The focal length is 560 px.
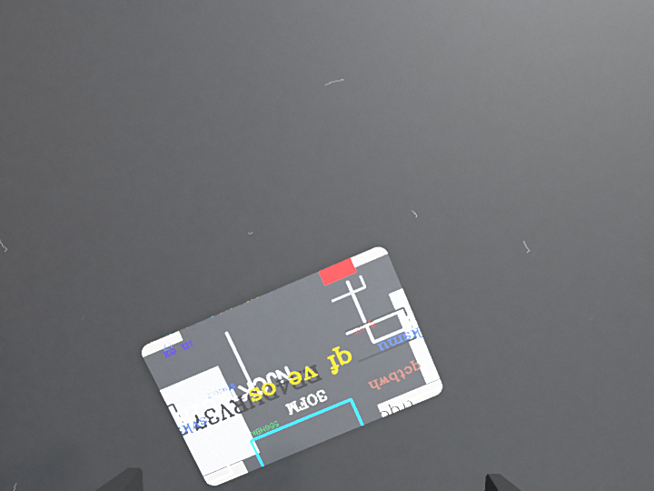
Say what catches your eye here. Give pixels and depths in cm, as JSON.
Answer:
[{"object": "card", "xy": [293, 366], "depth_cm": 18.4}]

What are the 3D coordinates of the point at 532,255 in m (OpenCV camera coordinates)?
(0.066, 0.003, 0.181)

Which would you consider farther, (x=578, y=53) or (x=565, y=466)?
(x=565, y=466)

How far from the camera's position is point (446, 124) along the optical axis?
0.569ft

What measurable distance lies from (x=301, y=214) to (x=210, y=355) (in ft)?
0.179

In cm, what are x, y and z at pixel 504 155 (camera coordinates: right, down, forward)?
(5.5, -2.8, 17.5)

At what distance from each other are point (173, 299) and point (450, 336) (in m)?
0.091

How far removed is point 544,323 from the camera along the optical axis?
185 millimetres

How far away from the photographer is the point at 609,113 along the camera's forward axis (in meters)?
0.174

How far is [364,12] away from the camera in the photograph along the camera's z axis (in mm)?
168

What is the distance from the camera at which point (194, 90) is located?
170 mm

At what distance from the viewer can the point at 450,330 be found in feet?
0.604

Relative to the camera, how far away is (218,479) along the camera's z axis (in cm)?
19.0

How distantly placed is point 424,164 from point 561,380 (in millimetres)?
86

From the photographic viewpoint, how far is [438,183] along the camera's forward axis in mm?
176

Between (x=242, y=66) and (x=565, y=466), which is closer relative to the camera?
(x=242, y=66)

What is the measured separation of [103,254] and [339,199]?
0.077 metres
